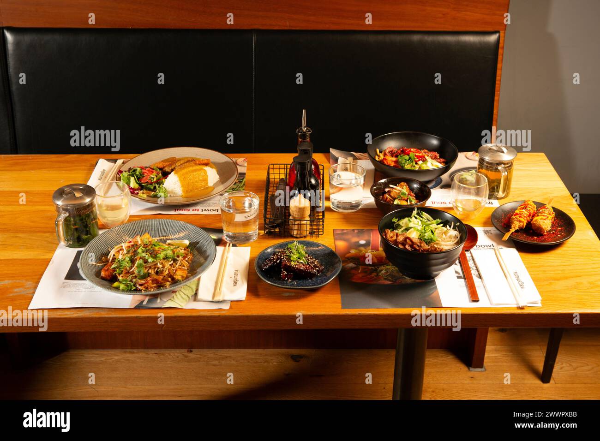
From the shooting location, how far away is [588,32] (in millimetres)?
2824

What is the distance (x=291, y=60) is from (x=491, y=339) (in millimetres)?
1385

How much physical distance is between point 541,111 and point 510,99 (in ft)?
0.61

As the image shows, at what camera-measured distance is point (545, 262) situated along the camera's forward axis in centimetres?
142

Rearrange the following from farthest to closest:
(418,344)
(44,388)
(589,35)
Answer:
(589,35)
(44,388)
(418,344)

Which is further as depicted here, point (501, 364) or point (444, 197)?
point (501, 364)

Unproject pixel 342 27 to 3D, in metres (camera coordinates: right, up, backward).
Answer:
(0.18, 0.80, -2.39)

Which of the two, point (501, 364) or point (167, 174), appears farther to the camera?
point (501, 364)

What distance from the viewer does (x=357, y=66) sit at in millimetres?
2324

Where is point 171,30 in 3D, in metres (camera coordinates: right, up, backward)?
(-0.51, 0.75, -2.27)

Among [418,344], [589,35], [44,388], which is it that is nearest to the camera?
[418,344]

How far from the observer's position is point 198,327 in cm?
128

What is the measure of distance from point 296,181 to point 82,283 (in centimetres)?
61

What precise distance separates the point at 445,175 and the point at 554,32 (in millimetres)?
1468

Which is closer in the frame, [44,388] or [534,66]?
[44,388]

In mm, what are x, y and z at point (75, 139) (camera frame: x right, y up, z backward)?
(-934, 340, -2396)

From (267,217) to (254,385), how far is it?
2.74ft

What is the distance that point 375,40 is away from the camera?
2.29 meters

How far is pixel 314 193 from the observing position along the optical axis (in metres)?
1.56

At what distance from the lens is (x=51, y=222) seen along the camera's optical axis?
1.59 m

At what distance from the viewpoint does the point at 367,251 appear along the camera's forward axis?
1456 millimetres

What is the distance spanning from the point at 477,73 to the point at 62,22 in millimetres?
1717

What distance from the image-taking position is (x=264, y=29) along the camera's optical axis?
236 cm
